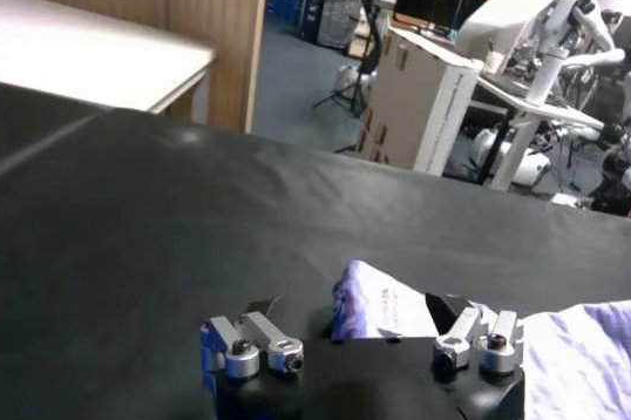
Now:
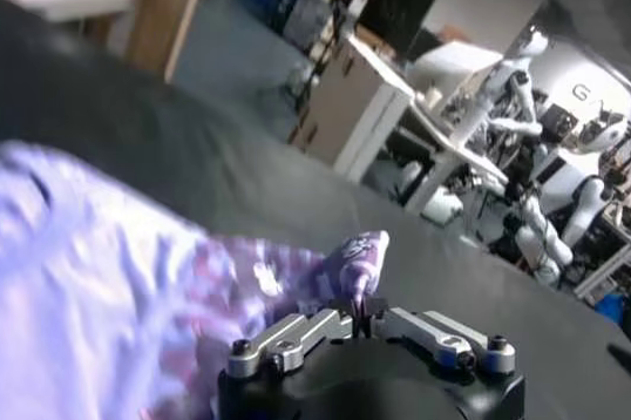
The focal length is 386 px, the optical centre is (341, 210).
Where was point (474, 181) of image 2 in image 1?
[558, 132]
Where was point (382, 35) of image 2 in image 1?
[426, 17]
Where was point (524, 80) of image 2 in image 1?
[590, 7]
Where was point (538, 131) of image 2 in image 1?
[620, 58]
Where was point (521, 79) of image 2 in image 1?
[585, 7]
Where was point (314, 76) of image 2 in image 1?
[363, 74]
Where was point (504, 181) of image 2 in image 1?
[598, 125]
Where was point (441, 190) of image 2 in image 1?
[526, 153]
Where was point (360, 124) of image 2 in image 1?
[433, 114]
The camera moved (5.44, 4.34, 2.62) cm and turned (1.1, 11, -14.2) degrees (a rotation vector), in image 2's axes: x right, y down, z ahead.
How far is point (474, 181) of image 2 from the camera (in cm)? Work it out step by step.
Match in image 1: (558, 132)
Lens distortion: small
Corrected for the turn = (558, 132) rotated by (-1.1, -11, 14.2) degrees = (479, 188)
Parallax in y = 188 - 181 = 7 px, too small to triangulate
Estimated depth: about 226.8 cm
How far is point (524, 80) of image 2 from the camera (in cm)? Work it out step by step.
Match in image 1: (590, 7)
Lens distortion: small
Corrected for the turn = (590, 7) rotated by (-1.1, -11, 14.2) degrees = (530, 88)
Parallax in y = 88 - 80 = 8 px, too small to triangulate
Estimated depth: about 263.2 cm
